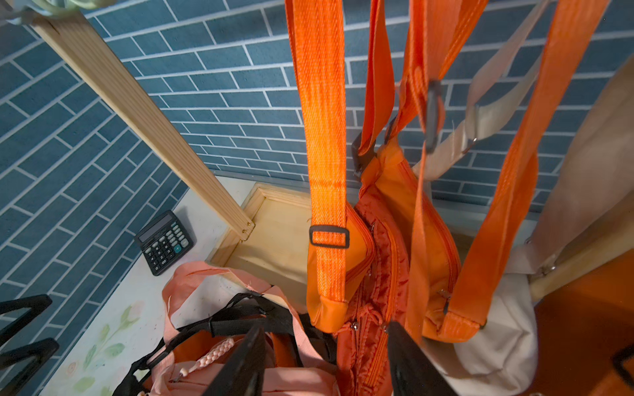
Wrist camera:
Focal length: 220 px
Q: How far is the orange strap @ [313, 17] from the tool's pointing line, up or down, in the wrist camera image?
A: 4.6 inches up.
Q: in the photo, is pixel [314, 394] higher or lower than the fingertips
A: Lower.
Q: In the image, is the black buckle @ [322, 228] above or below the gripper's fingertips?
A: Above.
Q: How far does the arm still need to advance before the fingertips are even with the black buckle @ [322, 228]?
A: 3.4 inches.
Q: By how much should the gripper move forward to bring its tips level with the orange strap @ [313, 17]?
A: 2.8 inches.
